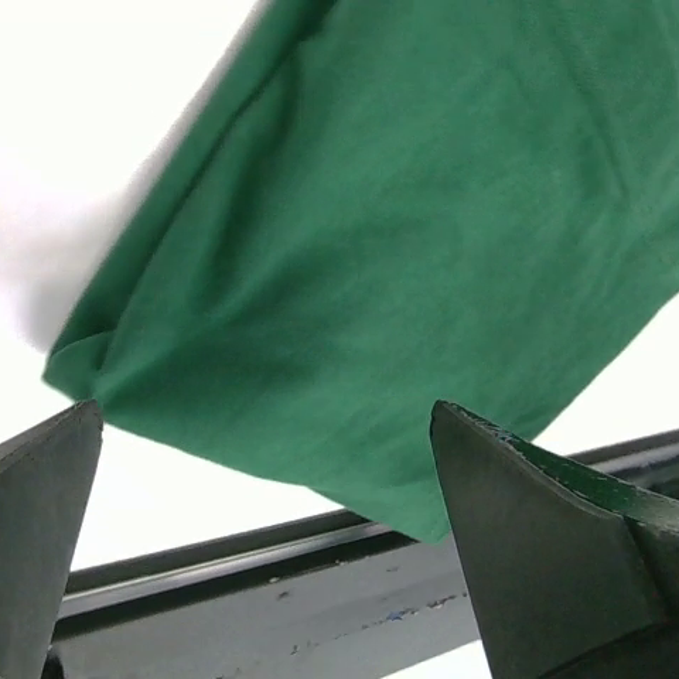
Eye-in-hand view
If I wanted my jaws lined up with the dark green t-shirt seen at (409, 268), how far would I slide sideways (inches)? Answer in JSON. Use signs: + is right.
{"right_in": 2}

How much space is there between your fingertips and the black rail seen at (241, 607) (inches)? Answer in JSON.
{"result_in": 6}

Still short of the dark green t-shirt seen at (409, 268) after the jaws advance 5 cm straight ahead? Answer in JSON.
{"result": true}

